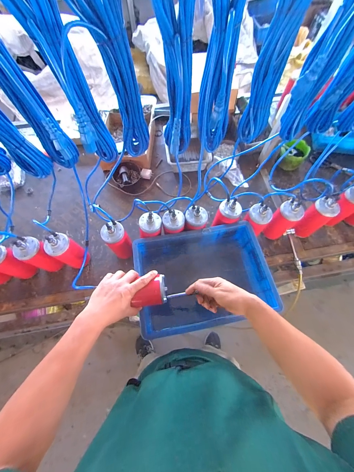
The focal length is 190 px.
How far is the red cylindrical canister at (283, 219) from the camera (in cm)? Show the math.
Endpoints: (298, 202), (267, 238)
Real span ≈ 17.7 cm
Apparent span = √((298 − 267)² + (238 − 202)²) = 48 px
Depth = focal length × real span / apparent span = 190 × 17.7 / 48 = 70.1 cm
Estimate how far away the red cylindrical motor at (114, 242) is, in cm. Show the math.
Endpoints: (106, 222), (128, 258)
Real span ≈ 14.3 cm
Apparent span = √((128 − 106)² + (258 − 222)²) = 42 px
Depth = focal length × real span / apparent span = 190 × 14.3 / 42 = 64.7 cm
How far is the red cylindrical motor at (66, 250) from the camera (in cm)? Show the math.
Endpoints: (44, 237), (83, 260)
Real span ≈ 15.4 cm
Apparent span = √((83 − 44)² + (260 − 237)²) = 45 px
Depth = focal length × real span / apparent span = 190 × 15.4 / 45 = 65.0 cm
